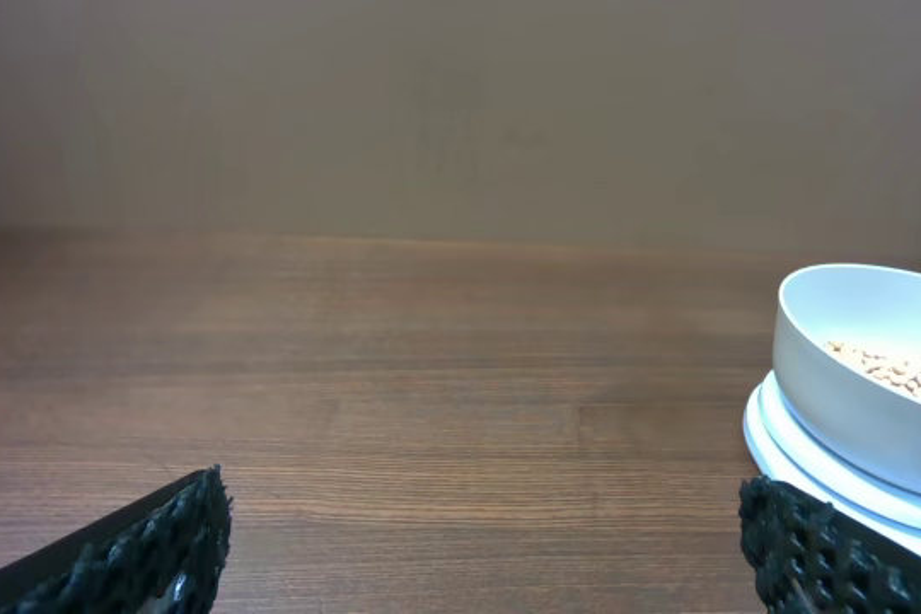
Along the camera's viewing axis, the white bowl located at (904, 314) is 36.7 cm out.
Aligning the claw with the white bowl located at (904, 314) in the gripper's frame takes 27.1 cm right and 9.3 cm down.
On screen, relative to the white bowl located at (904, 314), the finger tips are lower.
